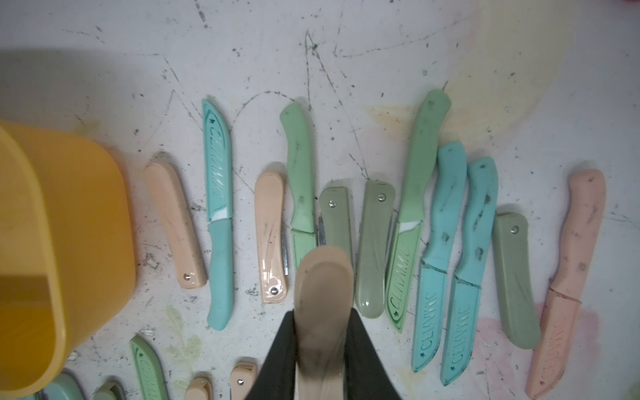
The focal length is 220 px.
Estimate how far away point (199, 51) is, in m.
0.166
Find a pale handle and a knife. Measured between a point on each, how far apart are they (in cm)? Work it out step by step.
Pale handle: pixel (161, 177), depth ≈ 16.9 cm
Knife: pixel (483, 174), depth ≈ 15.4 cm
Gap in the image plane ≈ 23.2 cm
Depth gap = 16.9 − 15.4 = 1.5 cm
Distance = √(gap in the image plane² + depth gap²) = √(23.2² + 1.5²) = 23.2 cm
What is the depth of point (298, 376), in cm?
9.2
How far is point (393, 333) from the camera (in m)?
0.185
